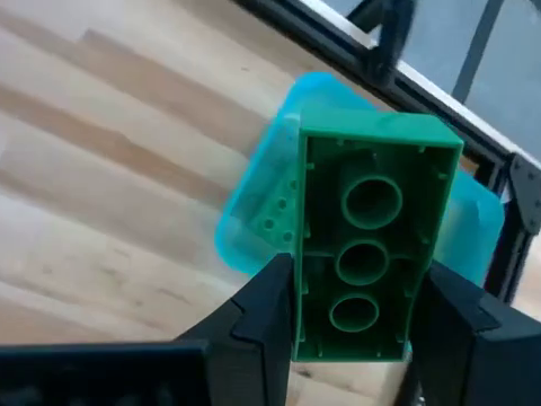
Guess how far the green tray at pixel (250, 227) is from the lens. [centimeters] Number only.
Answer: 27
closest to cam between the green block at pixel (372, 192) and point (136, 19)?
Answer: green block at pixel (372, 192)
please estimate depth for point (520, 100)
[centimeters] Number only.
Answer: 148
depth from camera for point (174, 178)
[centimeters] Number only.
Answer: 26
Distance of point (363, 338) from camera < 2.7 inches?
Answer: No.
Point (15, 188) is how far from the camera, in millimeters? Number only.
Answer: 234
